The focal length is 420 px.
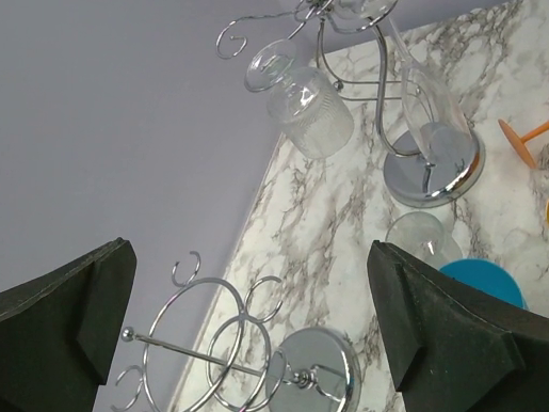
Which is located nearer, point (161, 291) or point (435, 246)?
point (435, 246)

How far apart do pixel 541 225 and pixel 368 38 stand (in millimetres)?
580

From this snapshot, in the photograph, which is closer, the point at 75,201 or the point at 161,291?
the point at 75,201

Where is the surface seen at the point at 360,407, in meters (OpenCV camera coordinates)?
(0.108, 0.252, 0.527)

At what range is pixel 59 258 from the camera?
60.3cm

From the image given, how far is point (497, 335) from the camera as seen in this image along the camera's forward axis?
7.0cm

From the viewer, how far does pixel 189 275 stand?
0.763m

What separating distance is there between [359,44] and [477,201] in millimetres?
522

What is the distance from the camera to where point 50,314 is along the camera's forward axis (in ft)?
0.312

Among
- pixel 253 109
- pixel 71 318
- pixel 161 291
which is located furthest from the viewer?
pixel 253 109

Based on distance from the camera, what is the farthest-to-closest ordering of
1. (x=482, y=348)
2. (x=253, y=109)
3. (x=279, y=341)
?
(x=253, y=109), (x=279, y=341), (x=482, y=348)

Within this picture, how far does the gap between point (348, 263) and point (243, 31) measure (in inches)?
20.32

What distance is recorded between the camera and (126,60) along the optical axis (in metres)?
0.666

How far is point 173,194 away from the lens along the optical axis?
736mm

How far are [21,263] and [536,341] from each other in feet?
2.096

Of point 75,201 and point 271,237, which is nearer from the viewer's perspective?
point 75,201

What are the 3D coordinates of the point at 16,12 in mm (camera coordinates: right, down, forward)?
(-351, -263, 553)

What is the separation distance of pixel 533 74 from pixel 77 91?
670mm

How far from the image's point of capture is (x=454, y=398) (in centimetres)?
8.7

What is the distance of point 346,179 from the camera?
72.8cm

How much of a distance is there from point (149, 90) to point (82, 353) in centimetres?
65.1

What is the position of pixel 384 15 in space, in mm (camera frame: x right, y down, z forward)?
(87, -150, 327)

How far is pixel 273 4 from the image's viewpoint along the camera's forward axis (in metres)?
0.902
